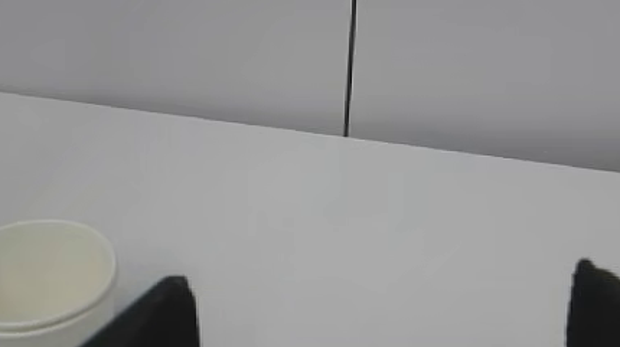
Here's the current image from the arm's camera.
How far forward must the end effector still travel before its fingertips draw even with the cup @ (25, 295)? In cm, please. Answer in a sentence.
The fingertips would draw even with the cup @ (25, 295) after a forward move of 20.0 cm.
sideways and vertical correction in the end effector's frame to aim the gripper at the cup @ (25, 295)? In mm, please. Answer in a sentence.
It's 175 mm left and 132 mm down in the gripper's frame.
